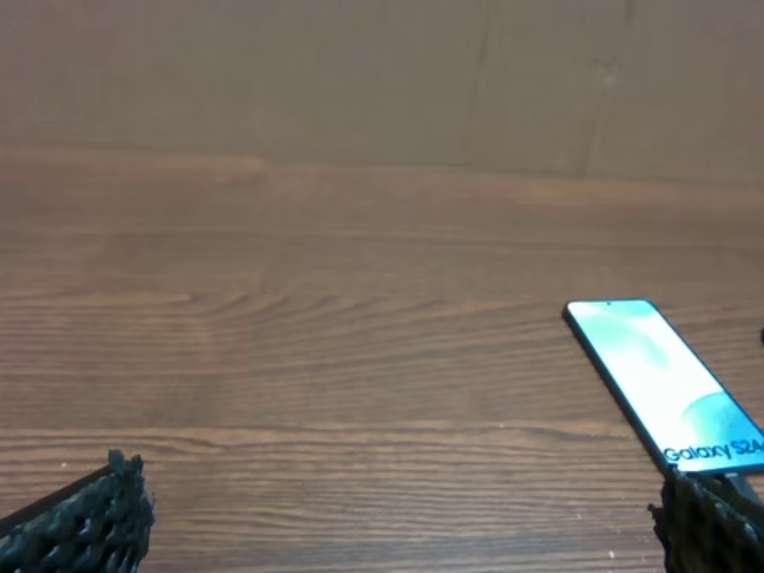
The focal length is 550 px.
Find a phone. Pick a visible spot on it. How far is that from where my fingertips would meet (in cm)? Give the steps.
Where the fingertips would meet: pixel (403, 494), depth ≈ 9.5 cm
Phone: pixel (667, 385), depth ≈ 35.3 cm
Ahead = object depth − fingertip depth = 35.3 − 9.5 = 25.8 cm
Right of the fingertips ≈ 17.0 cm
Down from the fingertips ≈ 2.1 cm
Straight-line distance = √(ahead² + right² + down²) = √(25.8² + 17.0² + 2.1²) = 31.0 cm
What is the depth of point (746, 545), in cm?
7.4
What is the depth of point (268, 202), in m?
0.511
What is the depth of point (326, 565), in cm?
24.5
